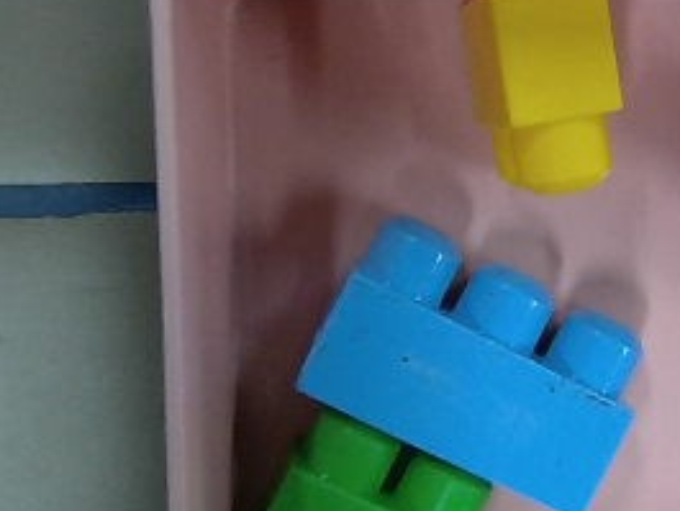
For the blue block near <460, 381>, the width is 6 cm.
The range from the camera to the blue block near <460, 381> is 34 cm.
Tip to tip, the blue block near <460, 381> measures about 9 cm.
